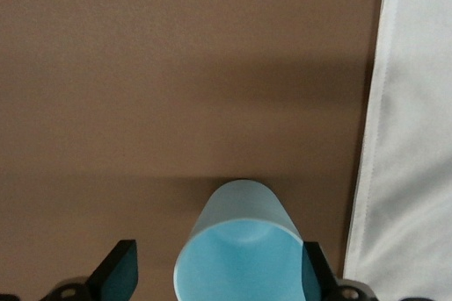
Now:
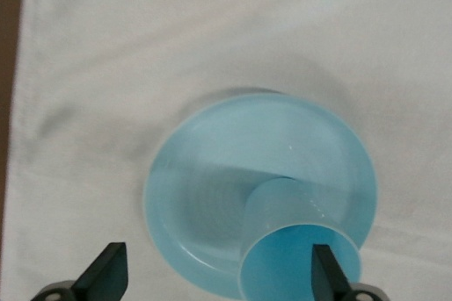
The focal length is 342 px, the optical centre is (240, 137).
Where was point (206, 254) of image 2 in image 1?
out of view
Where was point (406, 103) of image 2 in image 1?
out of view
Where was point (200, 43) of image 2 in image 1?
out of view
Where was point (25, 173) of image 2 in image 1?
hidden
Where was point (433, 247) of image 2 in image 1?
out of view
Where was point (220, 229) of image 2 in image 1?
out of view
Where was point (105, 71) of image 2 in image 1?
[436, 184]
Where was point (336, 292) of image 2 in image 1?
on the gripper
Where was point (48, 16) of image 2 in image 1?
[385, 147]
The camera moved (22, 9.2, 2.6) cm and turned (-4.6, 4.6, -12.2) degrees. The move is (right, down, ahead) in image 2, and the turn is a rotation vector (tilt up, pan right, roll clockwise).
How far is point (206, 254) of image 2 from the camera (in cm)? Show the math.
Same point in image 1: out of view, so can't triangulate
Depth by eye ~ 29.9 cm
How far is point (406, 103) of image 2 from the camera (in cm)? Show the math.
Same point in image 1: out of view, so can't triangulate
Depth by eye ~ 26.7 cm
